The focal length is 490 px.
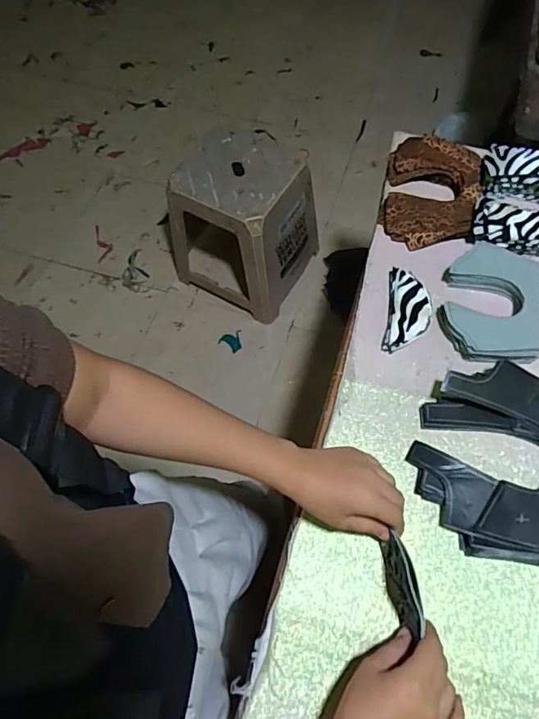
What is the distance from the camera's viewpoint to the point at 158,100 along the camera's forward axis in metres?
1.775

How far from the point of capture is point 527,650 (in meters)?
0.465

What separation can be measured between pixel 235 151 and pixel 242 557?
3.192ft

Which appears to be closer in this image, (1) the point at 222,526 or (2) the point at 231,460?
(2) the point at 231,460

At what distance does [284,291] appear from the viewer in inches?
52.57

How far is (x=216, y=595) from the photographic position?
50.5 cm

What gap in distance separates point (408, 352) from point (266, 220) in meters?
0.647

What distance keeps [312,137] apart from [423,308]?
1.306 m

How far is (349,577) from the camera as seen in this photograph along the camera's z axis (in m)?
0.504

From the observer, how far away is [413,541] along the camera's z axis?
508 millimetres

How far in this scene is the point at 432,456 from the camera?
53.3cm

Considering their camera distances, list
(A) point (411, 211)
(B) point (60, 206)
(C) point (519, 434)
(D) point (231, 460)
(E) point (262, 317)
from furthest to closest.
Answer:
(B) point (60, 206)
(E) point (262, 317)
(A) point (411, 211)
(C) point (519, 434)
(D) point (231, 460)

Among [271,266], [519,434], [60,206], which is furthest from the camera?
[60,206]

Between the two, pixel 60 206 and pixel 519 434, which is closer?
pixel 519 434

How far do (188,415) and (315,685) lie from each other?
0.891ft

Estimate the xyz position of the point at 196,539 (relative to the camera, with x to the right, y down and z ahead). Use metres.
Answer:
(-0.073, 0.180, 0.522)

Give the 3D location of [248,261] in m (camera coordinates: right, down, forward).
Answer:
(-0.052, -0.248, 1.210)

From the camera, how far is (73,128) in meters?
1.732

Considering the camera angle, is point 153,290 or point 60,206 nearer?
point 153,290

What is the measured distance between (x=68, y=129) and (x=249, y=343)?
107.8cm

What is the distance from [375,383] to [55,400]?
367 mm

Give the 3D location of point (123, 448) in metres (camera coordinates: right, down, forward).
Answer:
(-0.120, 0.072, 0.427)

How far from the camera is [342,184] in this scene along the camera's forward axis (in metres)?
1.636
